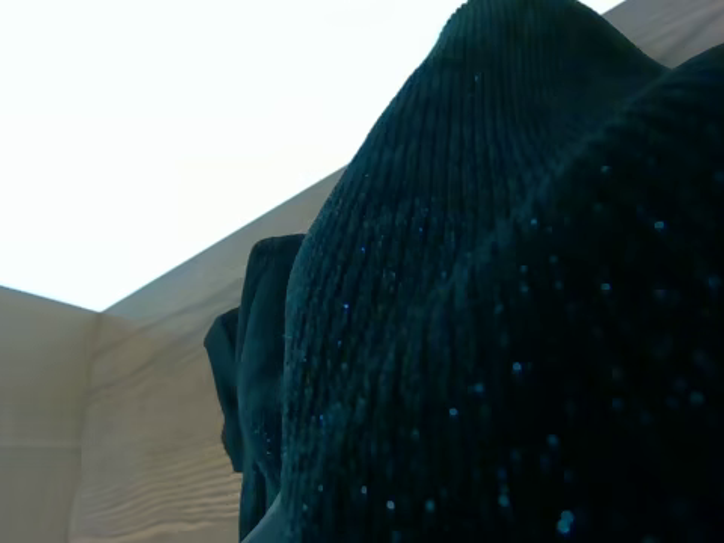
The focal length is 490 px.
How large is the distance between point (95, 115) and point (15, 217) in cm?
21.9

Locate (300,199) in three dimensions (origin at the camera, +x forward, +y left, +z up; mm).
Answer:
(609, 75, 89)

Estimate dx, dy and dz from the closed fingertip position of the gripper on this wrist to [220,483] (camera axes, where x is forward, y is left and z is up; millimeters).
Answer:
(432, 153, -194)

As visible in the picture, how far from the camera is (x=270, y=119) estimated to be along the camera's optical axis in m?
0.514

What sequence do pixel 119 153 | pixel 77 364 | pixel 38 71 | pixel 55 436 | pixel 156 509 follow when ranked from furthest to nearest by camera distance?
1. pixel 77 364
2. pixel 55 436
3. pixel 156 509
4. pixel 119 153
5. pixel 38 71

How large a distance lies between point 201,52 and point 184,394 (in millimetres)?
400

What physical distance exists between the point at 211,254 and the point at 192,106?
0.243 m

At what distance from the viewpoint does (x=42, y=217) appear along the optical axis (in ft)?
2.005

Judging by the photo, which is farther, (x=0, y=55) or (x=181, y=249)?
(x=181, y=249)

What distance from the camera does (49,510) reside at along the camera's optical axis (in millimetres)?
660

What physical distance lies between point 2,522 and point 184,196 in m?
0.467

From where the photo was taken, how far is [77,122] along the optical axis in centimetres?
49.2

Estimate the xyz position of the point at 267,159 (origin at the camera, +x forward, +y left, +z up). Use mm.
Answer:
(565, 108, 129)

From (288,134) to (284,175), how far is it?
6.7 cm

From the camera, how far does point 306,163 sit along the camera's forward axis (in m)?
0.579

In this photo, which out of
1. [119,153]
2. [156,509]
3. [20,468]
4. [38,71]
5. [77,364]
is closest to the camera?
[38,71]

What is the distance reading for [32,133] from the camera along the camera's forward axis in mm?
498

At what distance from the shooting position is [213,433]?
22.05 inches

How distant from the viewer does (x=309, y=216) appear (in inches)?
23.22

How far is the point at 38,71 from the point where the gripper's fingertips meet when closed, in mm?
497

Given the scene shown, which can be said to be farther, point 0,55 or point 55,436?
point 55,436

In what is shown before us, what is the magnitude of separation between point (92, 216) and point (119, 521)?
1.247ft

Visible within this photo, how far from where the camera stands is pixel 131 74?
0.450 meters

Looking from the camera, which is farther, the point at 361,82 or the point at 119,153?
the point at 119,153

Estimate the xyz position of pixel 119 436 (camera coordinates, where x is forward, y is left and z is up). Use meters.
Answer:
(0.670, 0.329, -0.225)

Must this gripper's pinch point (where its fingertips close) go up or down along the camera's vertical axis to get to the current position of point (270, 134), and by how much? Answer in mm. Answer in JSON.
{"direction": "up", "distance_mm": 182}
